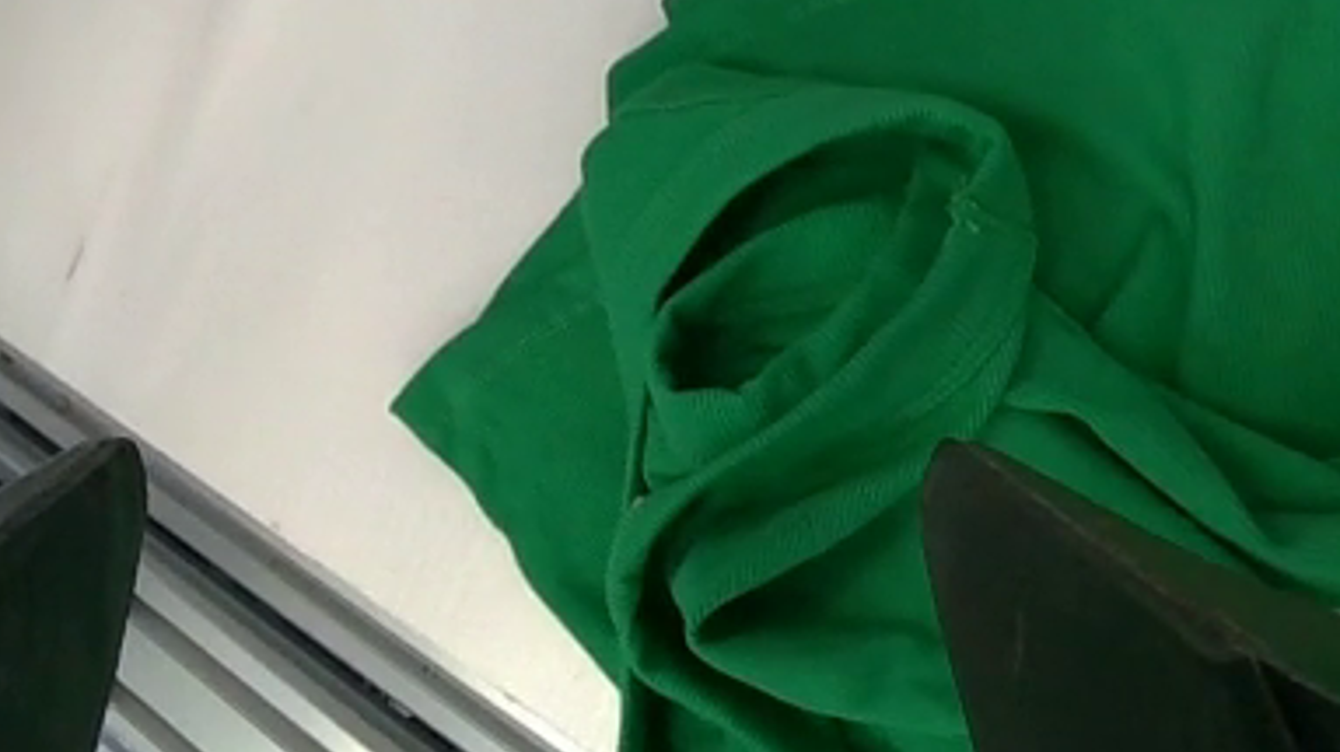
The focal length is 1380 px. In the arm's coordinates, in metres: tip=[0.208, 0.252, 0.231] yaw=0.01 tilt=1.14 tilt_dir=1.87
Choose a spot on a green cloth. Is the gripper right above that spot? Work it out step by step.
Green cloth: pixel (1142, 159)
Spot straight below the gripper: (1017, 519)
Gap right in the image ~ 0.036 m
Gap up in the image ~ 0.082 m
Image right, in the arm's axes = (cos(yaw), sin(yaw)) = (cos(0.01), sin(0.01)) = (1.000, 0.010)
Image up, in the arm's axes = (-sin(yaw), cos(yaw)) = (-0.010, 1.000)
Move = gap right * image right + gap up * image up = 0.036 * (1.000, 0.010) + 0.082 * (-0.010, 1.000) = (0.035, 0.082) m
Goal = tip + move = (0.208, 0.252) + (0.035, 0.082) = (0.243, 0.334) m
Length of the move = sqrt(0.035**2 + 0.082**2) = 0.089 m
Lined up (within 0.02 m)? 0.089 >= 0.02, so no
